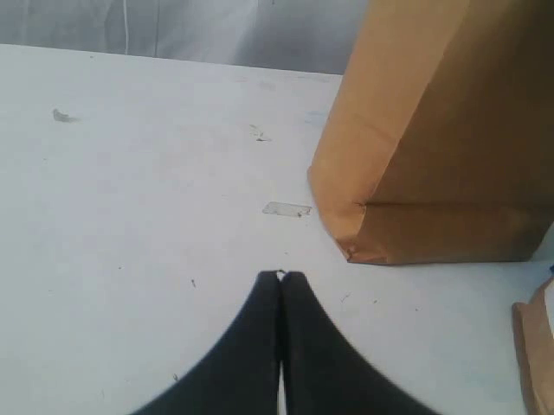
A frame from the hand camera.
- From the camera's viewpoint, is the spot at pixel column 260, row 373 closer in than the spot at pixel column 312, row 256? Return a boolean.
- True
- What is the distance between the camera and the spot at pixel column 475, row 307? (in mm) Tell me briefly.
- Estimated at 373 mm.
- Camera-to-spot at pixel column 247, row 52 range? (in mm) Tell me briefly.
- Approximately 798 mm.
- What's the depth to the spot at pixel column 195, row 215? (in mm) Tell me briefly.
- 390 mm, roughly.
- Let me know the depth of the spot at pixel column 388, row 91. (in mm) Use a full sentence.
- The camera is 317 mm from the spot at pixel column 388, row 91.
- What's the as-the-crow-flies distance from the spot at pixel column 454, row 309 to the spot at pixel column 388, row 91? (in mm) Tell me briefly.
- About 194 mm apart.
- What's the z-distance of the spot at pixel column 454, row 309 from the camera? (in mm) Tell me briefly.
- I'd estimate 364 mm.
